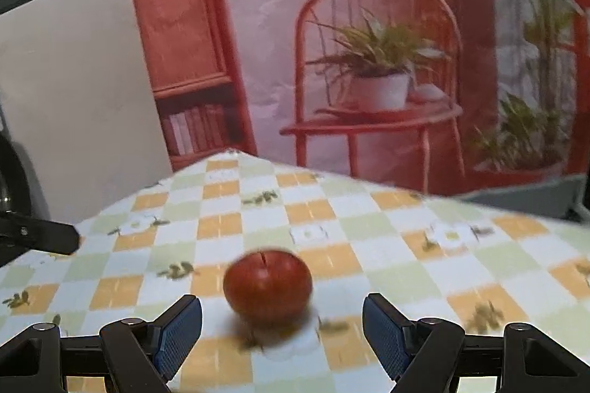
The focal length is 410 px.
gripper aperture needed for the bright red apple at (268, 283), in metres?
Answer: 0.069 metres
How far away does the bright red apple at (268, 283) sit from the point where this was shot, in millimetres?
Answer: 297 millimetres
